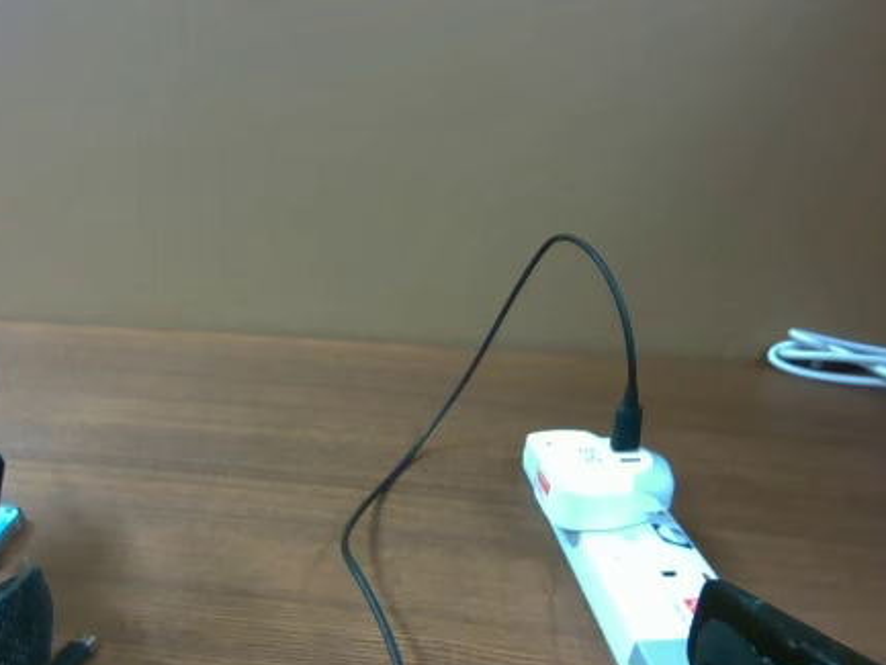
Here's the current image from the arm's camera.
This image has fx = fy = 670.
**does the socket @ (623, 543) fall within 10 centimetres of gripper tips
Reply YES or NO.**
NO

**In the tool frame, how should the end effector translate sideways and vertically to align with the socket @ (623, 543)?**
Right: 13.1 centimetres and down: 15.8 centimetres

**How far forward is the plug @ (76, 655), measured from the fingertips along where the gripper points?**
15.0 centimetres

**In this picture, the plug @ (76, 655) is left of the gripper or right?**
Left

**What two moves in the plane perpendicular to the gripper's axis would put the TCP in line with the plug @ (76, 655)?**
Left: 13.8 centimetres and down: 17.8 centimetres

